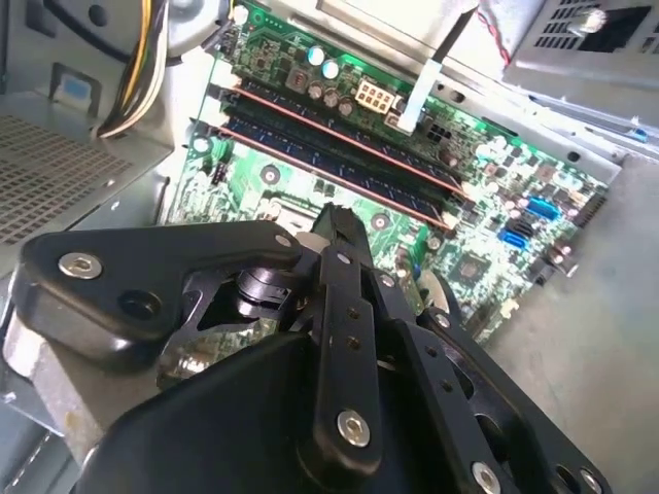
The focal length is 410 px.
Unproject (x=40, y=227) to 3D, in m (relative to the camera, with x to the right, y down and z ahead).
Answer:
(-0.102, -0.007, 0.143)

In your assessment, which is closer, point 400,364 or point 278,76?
point 400,364

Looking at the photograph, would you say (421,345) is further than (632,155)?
No

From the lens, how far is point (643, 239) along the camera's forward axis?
0.22 metres

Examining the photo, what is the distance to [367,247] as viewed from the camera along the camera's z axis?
0.461 feet

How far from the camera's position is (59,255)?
6.8 cm

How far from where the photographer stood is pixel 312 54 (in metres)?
0.21

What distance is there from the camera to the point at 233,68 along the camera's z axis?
0.716 ft

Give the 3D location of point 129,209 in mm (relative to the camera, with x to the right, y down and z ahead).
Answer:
(-102, -19, 208)

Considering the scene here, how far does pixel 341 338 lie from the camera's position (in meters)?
0.08

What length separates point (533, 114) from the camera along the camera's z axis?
24.1 cm

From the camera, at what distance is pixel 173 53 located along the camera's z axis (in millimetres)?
222

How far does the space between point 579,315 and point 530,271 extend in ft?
0.14

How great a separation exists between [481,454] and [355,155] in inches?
7.53

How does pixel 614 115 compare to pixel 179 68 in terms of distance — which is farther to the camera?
pixel 179 68

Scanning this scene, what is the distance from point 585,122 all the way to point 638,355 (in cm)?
11.8
